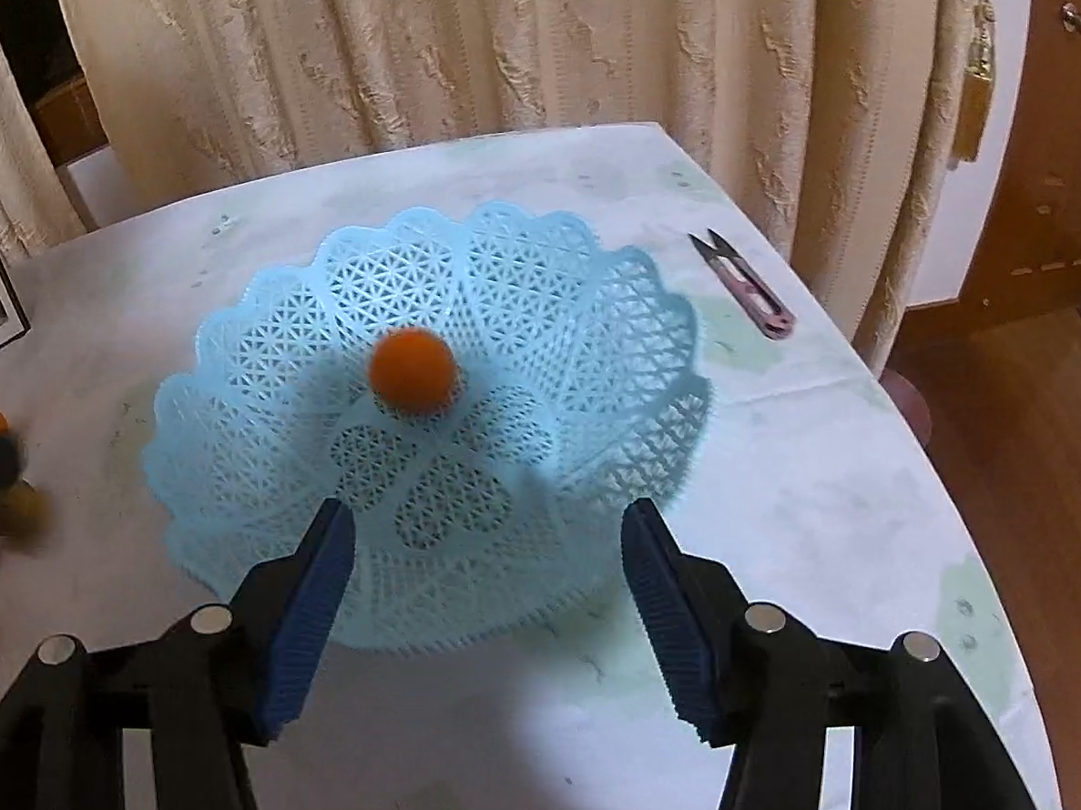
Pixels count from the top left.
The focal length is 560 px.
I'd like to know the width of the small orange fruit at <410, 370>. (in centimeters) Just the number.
3.7
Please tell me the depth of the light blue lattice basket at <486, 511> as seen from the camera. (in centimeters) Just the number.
21.0
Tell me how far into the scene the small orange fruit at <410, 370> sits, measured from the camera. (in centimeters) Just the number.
23.2
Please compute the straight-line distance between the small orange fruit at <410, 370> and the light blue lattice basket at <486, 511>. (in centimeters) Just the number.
6.6
